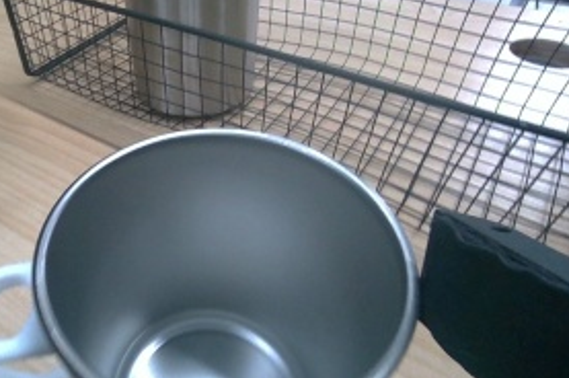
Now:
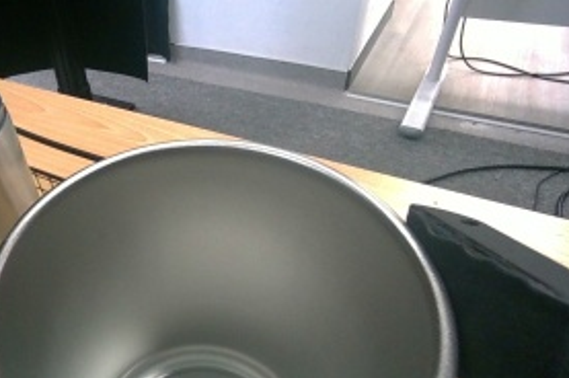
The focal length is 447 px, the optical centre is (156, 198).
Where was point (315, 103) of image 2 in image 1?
hidden
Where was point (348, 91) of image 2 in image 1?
hidden
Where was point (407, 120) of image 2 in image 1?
hidden
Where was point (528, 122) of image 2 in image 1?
out of view
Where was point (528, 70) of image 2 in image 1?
out of view
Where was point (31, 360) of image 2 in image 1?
on the gripper
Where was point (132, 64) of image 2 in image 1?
out of view
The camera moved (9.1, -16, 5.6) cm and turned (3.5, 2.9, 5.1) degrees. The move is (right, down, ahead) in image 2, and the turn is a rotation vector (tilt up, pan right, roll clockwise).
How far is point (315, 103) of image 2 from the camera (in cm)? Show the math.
In image 1: hidden, so can't triangulate
Depth by eye ≈ 162.2 cm
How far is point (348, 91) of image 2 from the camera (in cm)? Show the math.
In image 1: hidden, so can't triangulate
Depth by eye ≈ 163.5 cm
